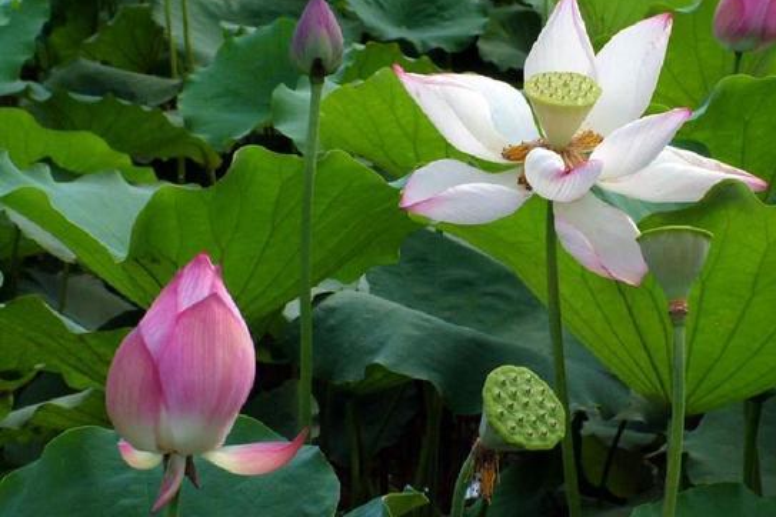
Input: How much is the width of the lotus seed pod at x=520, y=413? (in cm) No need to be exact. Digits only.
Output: 6
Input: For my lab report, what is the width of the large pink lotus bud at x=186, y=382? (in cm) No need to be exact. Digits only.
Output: 8
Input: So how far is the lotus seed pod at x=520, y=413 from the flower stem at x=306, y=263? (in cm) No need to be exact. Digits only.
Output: 33
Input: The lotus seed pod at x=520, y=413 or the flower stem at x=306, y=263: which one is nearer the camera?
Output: lotus seed pod
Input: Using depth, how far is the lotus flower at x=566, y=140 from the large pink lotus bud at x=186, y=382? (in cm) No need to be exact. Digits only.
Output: 45
